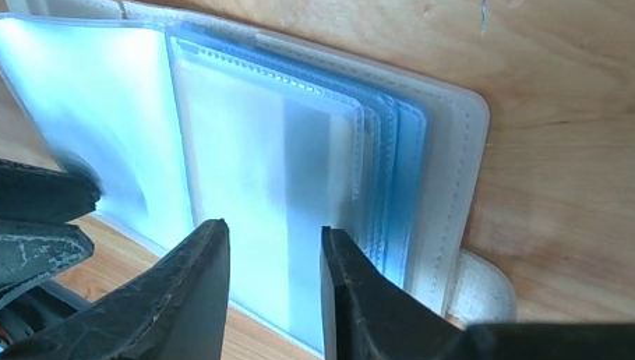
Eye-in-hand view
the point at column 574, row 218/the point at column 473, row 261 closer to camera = the point at column 574, row 218
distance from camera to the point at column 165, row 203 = 20.0 centimetres
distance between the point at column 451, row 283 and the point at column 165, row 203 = 9.9 centimetres
